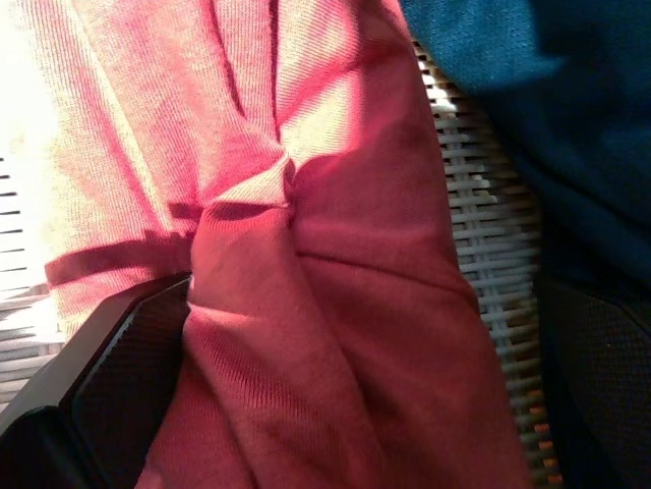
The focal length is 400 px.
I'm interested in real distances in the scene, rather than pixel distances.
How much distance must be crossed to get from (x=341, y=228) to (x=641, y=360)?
0.065m

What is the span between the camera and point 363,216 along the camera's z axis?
10.0 centimetres

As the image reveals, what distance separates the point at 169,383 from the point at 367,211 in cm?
6.2

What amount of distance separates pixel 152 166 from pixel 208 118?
0.061 ft

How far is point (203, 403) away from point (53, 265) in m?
0.051

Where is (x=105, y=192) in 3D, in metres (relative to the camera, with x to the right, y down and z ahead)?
(-0.054, -0.014, 0.098)

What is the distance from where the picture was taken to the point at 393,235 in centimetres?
10.0

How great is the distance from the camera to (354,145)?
0.104 meters

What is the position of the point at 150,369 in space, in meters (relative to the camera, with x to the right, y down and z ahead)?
(-0.036, 0.025, 0.082)

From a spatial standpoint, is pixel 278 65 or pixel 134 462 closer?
pixel 134 462

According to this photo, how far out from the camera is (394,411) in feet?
0.297

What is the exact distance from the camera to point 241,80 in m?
0.104

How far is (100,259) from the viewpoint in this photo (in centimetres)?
9.8

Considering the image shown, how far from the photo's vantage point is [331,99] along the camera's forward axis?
0.105 metres

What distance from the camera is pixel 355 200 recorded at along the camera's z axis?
0.101 m
